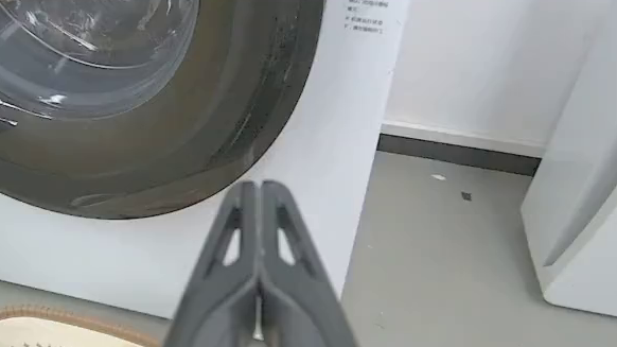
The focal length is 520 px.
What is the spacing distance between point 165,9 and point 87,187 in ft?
0.623

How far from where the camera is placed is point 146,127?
0.456 metres

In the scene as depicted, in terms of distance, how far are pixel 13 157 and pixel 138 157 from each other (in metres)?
0.144

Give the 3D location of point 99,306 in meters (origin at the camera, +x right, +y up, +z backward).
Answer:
(-0.285, -0.180, -0.685)

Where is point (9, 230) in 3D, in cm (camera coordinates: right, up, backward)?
(-37.2, -7.1, -61.1)

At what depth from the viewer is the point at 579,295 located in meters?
0.776

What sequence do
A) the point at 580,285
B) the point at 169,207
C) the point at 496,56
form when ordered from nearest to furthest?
1. the point at 169,207
2. the point at 580,285
3. the point at 496,56

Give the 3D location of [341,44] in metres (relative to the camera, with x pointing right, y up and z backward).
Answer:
(0.025, 0.101, -0.411)

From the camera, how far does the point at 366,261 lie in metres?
0.844

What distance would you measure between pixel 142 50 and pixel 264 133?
16.6 cm

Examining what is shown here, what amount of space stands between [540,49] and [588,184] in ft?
0.988

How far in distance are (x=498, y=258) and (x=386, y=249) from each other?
181mm

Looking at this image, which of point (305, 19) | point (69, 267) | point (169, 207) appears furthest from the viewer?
point (69, 267)

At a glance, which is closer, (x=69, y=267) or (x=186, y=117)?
(x=186, y=117)

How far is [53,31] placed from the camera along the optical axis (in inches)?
19.23

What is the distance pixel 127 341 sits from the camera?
0.512 meters

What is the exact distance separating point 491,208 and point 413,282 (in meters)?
0.257

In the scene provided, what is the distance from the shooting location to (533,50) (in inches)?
36.03

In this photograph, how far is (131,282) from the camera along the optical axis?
63.6 centimetres

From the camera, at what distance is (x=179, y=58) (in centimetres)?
45.4

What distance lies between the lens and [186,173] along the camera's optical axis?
45.8 cm

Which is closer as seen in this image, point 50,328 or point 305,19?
point 305,19

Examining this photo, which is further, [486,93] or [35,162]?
[486,93]
